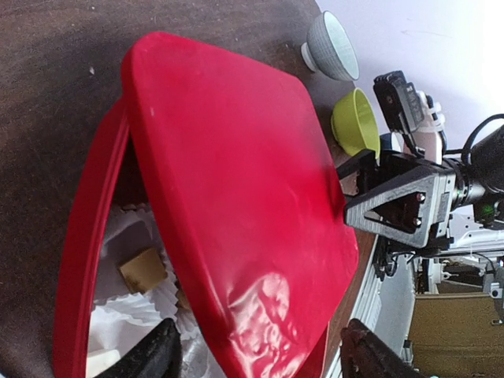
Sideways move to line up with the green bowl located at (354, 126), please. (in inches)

Roughly 5.0 in to the right.

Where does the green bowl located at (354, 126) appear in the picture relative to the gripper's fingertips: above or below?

The green bowl located at (354, 126) appears above the gripper's fingertips in the picture.

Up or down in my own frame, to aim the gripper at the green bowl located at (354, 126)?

Move the gripper up.

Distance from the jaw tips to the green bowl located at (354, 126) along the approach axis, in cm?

28.5 cm or so.

